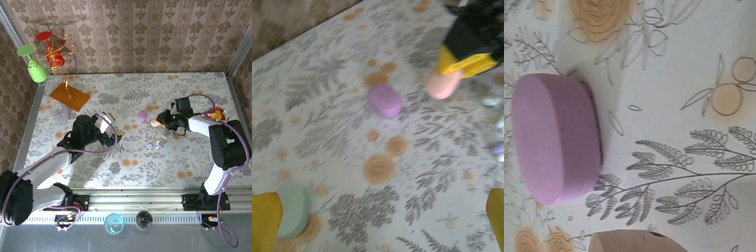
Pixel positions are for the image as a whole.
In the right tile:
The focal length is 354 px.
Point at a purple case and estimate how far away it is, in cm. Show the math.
Position in the image: (557, 139)
Endpoints: (547, 75), (567, 199)
Apparent size = √((567 − 547)² + (199 − 75)²) = 126 px
Physical size ≈ 5.5 cm
Depth = focal length × physical size / apparent size = 354 × 5.5 / 126 = 15.5 cm
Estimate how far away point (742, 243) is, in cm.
12.1
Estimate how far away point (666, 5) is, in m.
0.13
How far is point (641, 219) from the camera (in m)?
0.15
